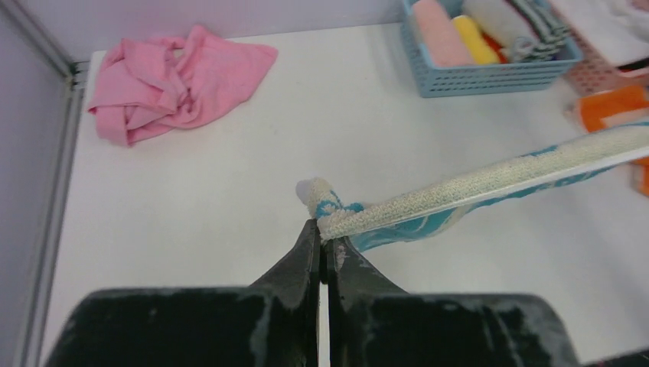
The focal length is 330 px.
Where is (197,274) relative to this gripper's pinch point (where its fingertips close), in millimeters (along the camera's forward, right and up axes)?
(313, -183, -107)

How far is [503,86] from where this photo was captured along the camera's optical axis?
0.631 m

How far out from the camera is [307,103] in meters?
0.613

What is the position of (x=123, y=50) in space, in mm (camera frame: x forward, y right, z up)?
(545, -343, 223)

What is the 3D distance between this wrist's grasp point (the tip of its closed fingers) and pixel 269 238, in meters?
0.358

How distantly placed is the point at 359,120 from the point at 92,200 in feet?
1.485

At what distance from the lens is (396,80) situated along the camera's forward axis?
0.651m

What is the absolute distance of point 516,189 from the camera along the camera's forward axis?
124mm

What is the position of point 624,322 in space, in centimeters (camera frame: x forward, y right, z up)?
(46.4, 41.7, -19.5)

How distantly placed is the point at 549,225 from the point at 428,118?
26.6 cm

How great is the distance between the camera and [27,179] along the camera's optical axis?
0.513m

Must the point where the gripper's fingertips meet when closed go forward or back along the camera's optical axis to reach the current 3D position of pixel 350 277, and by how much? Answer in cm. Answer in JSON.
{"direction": "back", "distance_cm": 6.7}

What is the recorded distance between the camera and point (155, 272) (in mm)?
460

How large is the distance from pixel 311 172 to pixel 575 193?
448 mm

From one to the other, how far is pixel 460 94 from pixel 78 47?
2.436 ft

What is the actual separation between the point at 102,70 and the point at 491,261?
69.9 cm

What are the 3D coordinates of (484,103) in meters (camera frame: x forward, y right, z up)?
(0.636, 0.298, 0.157)

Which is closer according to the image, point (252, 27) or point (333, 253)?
point (333, 253)

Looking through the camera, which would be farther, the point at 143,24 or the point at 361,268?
the point at 143,24

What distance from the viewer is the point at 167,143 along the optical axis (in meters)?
0.558

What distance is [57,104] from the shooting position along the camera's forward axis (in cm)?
61.2

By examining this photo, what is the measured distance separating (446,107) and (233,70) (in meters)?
0.409

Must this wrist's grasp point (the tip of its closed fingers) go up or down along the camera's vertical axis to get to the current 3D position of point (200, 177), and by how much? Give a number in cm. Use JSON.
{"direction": "up", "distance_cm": 3.0}

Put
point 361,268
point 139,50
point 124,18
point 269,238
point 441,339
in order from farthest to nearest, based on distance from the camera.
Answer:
point 124,18 > point 139,50 > point 269,238 > point 361,268 > point 441,339

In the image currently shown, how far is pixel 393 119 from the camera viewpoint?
60.6 cm

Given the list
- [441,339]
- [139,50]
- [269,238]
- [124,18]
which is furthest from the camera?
[124,18]

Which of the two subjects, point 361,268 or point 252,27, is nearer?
point 361,268
